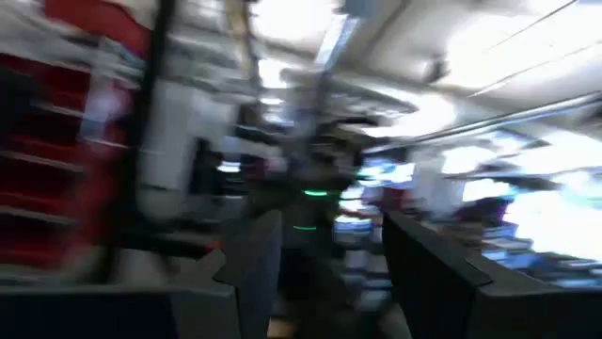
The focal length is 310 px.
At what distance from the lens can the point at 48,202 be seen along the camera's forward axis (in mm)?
1819

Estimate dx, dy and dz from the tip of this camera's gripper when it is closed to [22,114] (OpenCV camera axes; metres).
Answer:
(-0.483, -0.112, 0.395)

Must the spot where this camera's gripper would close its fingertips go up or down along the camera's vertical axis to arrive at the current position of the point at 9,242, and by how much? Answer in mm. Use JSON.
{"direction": "down", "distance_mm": 402}

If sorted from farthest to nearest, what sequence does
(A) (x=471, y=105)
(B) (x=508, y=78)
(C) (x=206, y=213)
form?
(A) (x=471, y=105) > (B) (x=508, y=78) > (C) (x=206, y=213)

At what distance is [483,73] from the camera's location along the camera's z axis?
3.125 m

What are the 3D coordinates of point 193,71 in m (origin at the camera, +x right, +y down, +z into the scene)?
(-1.499, -1.347, 4.116)

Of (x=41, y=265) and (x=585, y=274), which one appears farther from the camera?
(x=585, y=274)

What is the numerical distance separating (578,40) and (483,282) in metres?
3.387

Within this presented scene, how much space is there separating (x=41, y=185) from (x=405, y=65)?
336.8 cm

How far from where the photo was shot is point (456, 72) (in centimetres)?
322.5

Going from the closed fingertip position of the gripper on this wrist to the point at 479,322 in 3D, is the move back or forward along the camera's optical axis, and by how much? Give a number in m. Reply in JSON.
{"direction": "back", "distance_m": 0.054}

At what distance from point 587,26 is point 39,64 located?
3.885 metres

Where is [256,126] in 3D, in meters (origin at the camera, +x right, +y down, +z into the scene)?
(-0.683, -0.631, 4.398)

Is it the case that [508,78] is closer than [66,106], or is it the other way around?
[66,106]

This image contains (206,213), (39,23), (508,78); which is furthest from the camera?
(508,78)

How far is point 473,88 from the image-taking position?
3415 mm

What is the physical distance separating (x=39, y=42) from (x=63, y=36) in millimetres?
200

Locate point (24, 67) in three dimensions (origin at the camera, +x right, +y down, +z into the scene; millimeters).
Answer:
(-1762, -651, 1902)

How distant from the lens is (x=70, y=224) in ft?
6.088

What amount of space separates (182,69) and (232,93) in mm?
729

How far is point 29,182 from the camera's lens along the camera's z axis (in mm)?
1829

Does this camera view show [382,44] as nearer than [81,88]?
No

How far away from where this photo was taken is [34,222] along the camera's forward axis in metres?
1.825

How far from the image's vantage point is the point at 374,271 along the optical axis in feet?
7.818

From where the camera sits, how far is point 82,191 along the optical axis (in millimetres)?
1885

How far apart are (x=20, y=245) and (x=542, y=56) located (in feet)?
13.639

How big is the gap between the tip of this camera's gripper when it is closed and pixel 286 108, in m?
4.446
